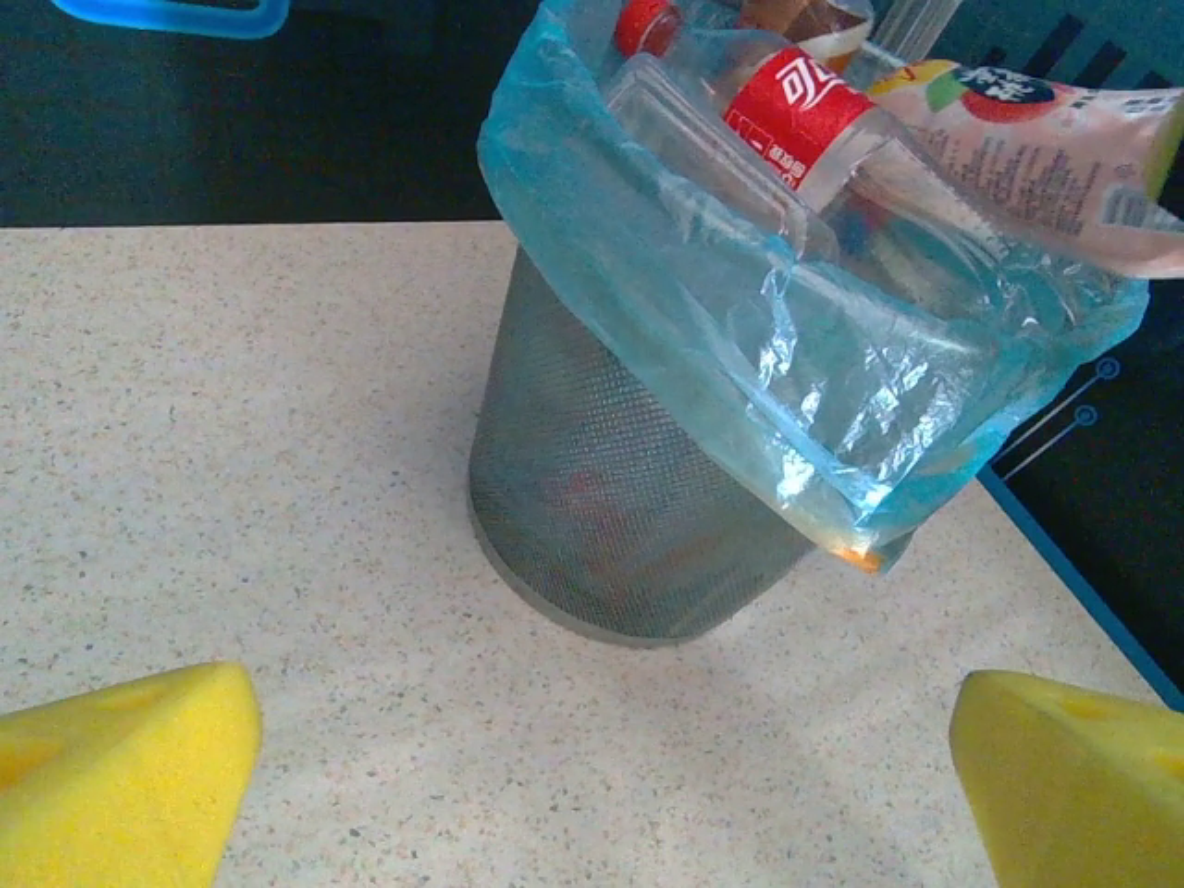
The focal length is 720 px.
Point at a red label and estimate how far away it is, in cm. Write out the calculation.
Position in the image: (796, 106)
Endpoints: (757, 150), (829, 71)
Size in pixels = √((829 − 757)² + (150 − 71)²) = 107 px
True size ≈ 4.3 cm
Depth = focal length × true size ÷ size in pixels = 720 × 4.3 ÷ 107 = 28.9 cm
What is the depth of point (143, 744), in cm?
7.3
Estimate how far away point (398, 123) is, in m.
0.55
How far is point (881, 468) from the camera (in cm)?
24.4
